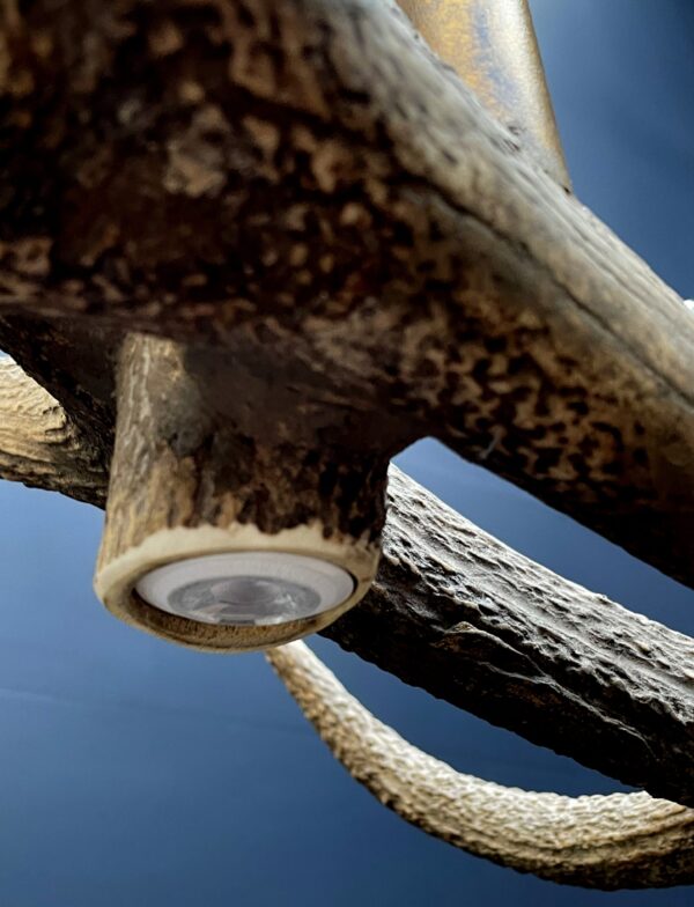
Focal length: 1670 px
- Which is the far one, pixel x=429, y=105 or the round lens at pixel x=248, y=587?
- The round lens at pixel x=248, y=587.
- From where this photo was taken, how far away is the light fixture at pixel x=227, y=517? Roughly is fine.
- About 0.26 m.
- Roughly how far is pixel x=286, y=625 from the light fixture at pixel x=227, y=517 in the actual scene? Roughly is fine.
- About 0.04 m.
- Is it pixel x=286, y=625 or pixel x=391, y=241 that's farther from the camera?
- Pixel x=286, y=625.
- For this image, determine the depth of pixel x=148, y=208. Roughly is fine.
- About 0.19 m.
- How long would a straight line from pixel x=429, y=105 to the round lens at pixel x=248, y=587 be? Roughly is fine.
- About 0.11 m.
